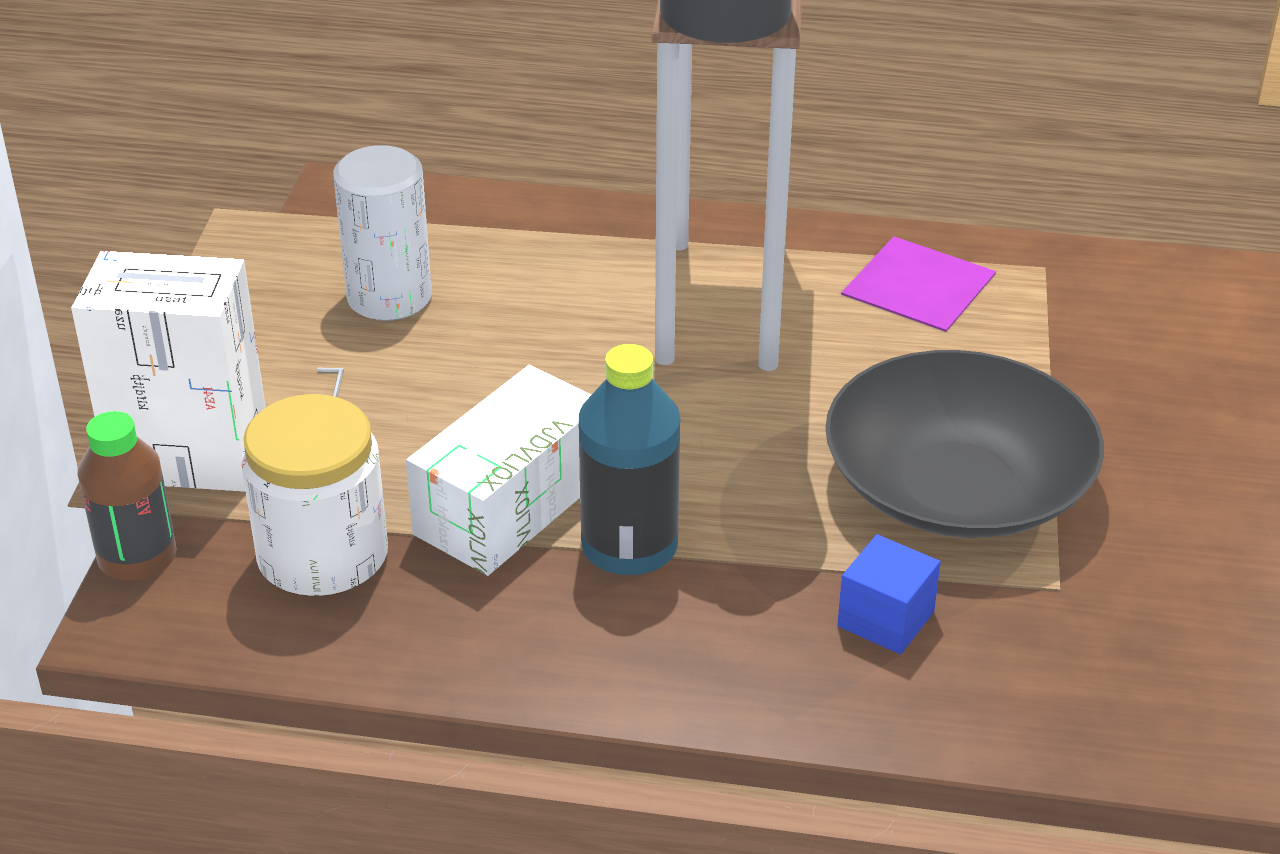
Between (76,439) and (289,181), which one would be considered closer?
(76,439)

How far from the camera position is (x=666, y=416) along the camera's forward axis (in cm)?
134.0

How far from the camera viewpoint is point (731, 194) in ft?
10.61

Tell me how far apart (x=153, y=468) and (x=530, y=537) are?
0.833 ft

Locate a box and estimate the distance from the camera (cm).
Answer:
(174,358), 139.2 cm

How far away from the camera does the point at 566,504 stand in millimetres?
1447

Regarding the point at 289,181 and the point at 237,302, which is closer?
the point at 237,302

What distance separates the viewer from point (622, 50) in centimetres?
357.4

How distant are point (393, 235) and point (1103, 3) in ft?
8.00

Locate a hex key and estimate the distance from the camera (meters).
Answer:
(338, 379), 1.556 meters

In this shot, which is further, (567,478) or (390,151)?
(390,151)

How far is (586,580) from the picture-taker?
1399mm

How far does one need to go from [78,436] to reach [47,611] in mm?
770

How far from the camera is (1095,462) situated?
142.9cm

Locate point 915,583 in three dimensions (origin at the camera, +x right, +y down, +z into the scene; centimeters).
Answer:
(17.5, 9.9, 133.1)

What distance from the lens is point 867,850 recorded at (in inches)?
43.45

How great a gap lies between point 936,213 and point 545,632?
1959 millimetres

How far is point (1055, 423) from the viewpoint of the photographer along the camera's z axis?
4.877 feet

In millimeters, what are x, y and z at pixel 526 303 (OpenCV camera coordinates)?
(-88, -96, 1634)
